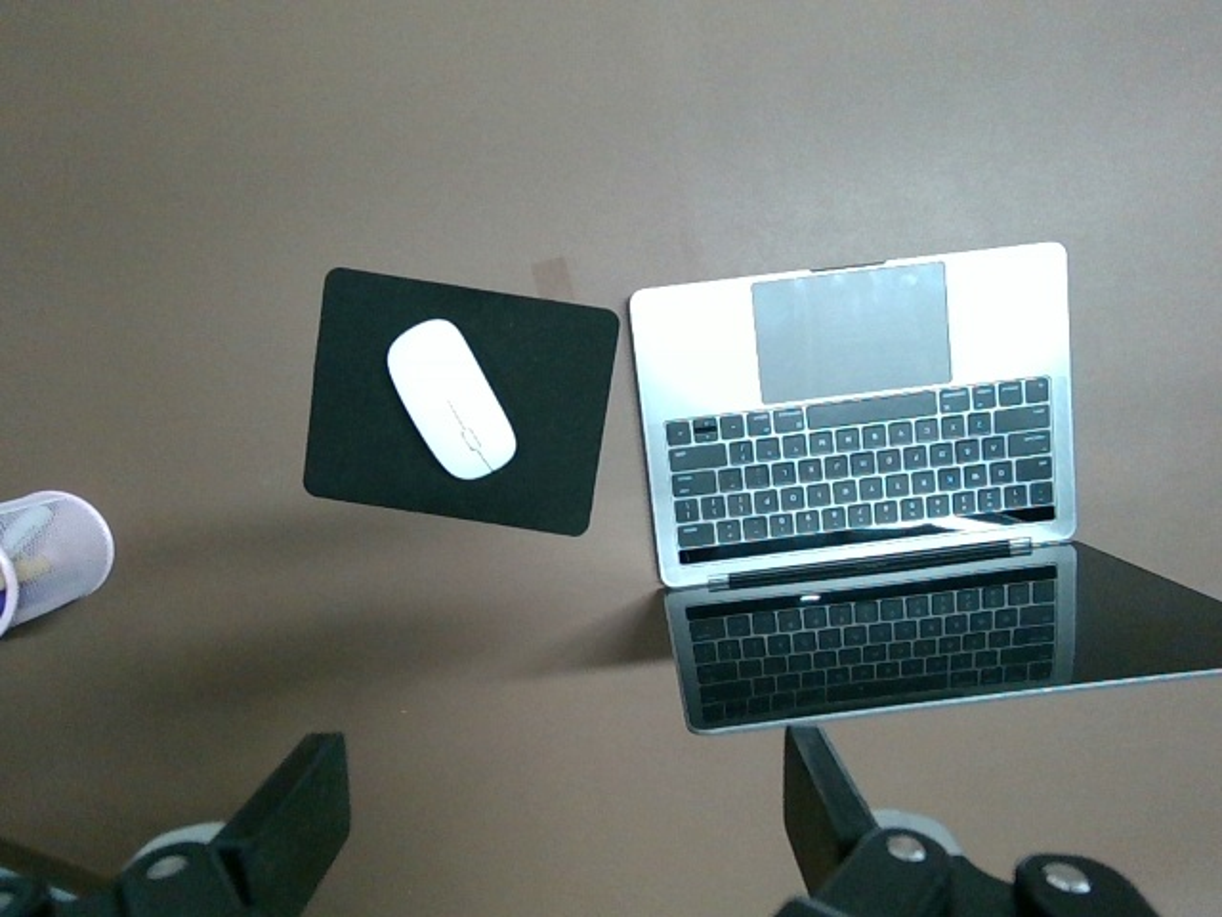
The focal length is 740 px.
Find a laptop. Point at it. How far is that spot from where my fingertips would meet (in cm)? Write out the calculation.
Where the fingertips would meet: pixel (570, 746), depth ≈ 16.4 cm
Laptop: pixel (850, 421), depth ≈ 51.8 cm
Forward = object depth - fingertip depth = 51.8 - 16.4 = 35.4 cm
Right of the fingertips ≈ 17.4 cm
Down from the fingertips ≈ -9.4 cm
Straight-line distance = √(forward² + right² + down²) = √(35.4² + 17.4² + (-9.4)²) = 40.5 cm
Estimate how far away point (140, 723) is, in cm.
55.0
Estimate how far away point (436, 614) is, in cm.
54.1
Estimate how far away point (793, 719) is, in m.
0.33
